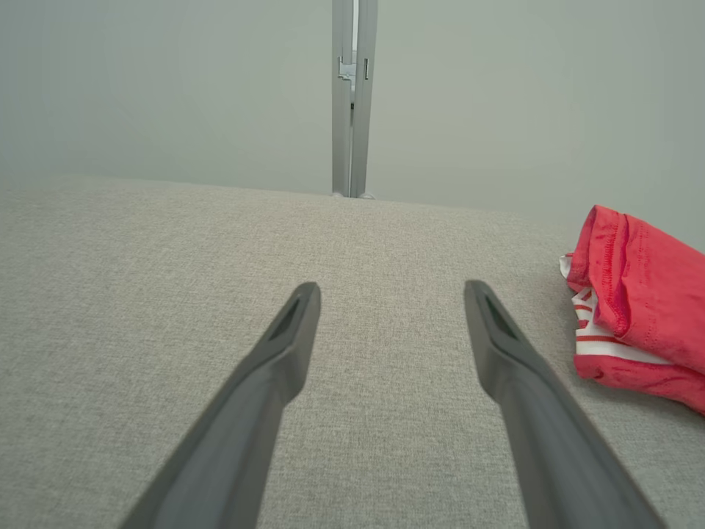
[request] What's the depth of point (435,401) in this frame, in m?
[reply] about 0.214 meters
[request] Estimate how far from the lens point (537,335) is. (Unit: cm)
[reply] about 26.0 centimeters
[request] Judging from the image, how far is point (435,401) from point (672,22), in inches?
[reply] about 31.5 inches
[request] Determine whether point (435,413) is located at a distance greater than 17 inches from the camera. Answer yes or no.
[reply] no
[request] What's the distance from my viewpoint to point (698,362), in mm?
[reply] about 192 millimeters
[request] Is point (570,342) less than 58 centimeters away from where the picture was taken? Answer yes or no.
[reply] yes
